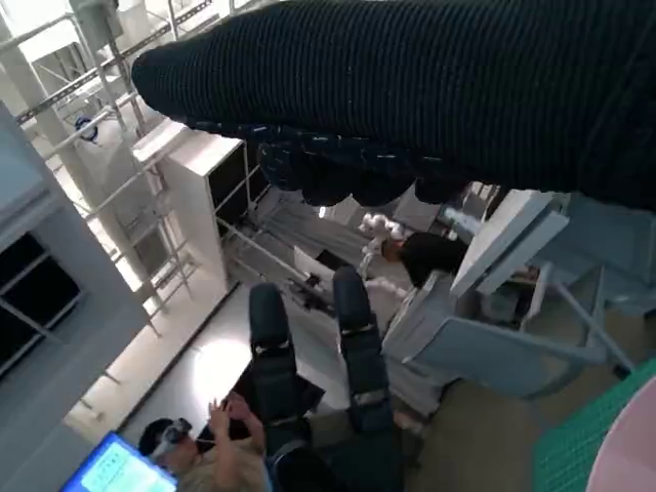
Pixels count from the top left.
**I want to know how far point (336, 368) is from the camera. No need to be exact.**
It's about 4.2 meters away.

